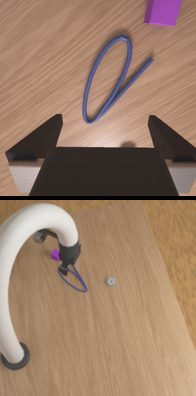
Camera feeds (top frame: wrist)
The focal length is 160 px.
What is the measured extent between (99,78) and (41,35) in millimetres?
93

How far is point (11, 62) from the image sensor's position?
0.219 metres

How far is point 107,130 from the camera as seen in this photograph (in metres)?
0.263

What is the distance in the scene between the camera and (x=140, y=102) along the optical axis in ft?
0.777

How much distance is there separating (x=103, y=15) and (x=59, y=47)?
68mm

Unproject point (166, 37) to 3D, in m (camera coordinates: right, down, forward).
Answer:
(0.088, -0.078, 0.194)

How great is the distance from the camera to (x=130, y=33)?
0.195m

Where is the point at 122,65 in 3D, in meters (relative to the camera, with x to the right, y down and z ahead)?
(0.034, -0.045, 0.213)

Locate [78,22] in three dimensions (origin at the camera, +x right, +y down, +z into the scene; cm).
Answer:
(-2.3, -9.3, 19.3)

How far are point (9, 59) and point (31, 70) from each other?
0.030 metres

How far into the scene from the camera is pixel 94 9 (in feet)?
0.609

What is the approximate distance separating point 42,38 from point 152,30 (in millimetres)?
139

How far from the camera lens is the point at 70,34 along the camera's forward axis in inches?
7.85

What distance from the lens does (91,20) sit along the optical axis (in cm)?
19.1

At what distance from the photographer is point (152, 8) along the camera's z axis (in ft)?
0.517

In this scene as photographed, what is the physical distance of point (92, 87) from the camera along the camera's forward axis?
230mm
